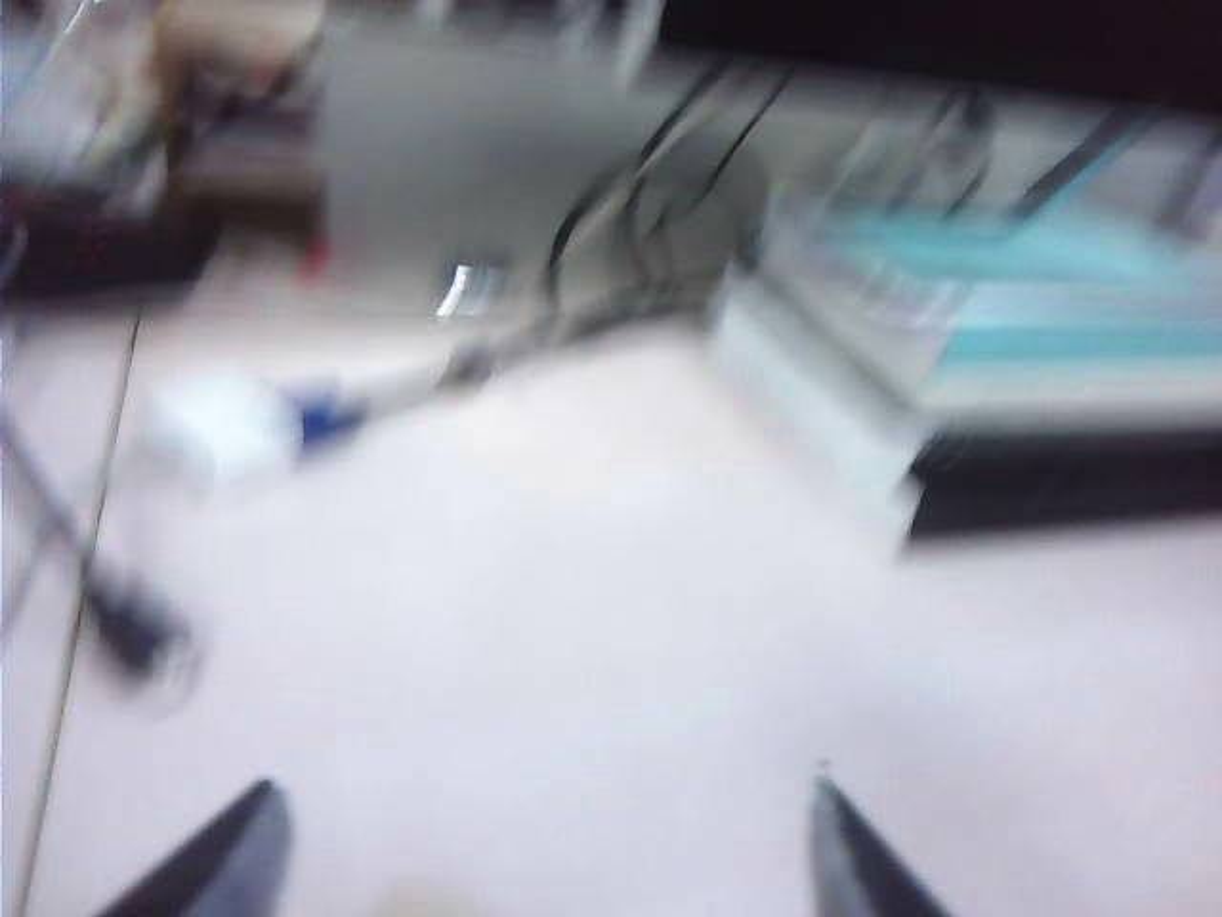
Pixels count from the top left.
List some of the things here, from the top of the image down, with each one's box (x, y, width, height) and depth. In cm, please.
- black monitor: [661, 0, 561, 115]; 41.3 cm
- black cable: [537, 59, 192, 273]; 51.2 cm
- black cable: [943, 86, 54, 132]; 52.3 cm
- black cable: [886, 86, 82, 126]; 53.9 cm
- black cable: [1010, 107, 141, 113]; 48.5 cm
- black cable: [1157, 128, 65, 107]; 70.2 cm
- black cable: [617, 178, 38, 107]; 52.5 cm
- stack of books: [714, 208, 508, 329]; 42.0 cm
- small silver object: [435, 256, 75, 65]; 53.5 cm
- black cable: [365, 271, 355, 147]; 46.3 cm
- black cable connector: [439, 344, 57, 44]; 46.1 cm
- black cable: [0, 407, 187, 269]; 26.8 cm
- black cable: [0, 525, 53, 123]; 28.6 cm
- black cable connector: [84, 577, 105, 101]; 26.8 cm

